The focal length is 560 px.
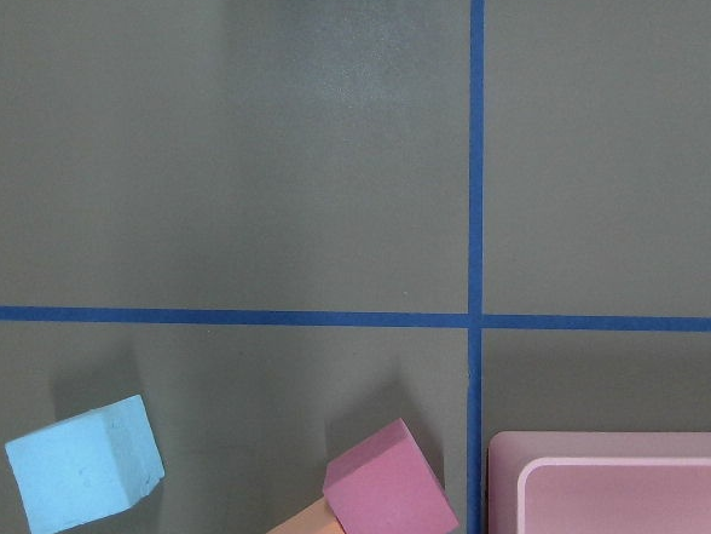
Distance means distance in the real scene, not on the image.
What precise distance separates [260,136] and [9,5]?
0.686ft

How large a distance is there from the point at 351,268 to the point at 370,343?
55mm

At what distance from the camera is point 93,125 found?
402 millimetres

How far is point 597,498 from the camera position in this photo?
386 mm

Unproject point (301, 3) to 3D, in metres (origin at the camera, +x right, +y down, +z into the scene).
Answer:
(-0.039, -0.194, 0.407)

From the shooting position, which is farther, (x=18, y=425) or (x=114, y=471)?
(x=18, y=425)

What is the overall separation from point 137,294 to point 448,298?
0.219m

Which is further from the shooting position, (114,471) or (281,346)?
(281,346)

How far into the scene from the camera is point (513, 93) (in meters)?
0.404

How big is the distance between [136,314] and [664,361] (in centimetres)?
37.5

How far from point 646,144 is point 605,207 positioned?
0.056 m

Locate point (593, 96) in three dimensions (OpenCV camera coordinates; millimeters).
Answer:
(174, -125, 405)

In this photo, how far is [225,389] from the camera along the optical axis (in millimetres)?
392

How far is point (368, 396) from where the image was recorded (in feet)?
1.286

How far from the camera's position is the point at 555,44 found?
0.407 metres

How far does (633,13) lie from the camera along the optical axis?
40.8cm

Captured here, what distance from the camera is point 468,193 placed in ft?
1.313

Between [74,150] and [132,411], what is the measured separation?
188 mm

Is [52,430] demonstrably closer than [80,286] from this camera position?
Yes

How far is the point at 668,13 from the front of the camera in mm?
409

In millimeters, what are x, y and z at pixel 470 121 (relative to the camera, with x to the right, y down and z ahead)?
(84, -106, 403)
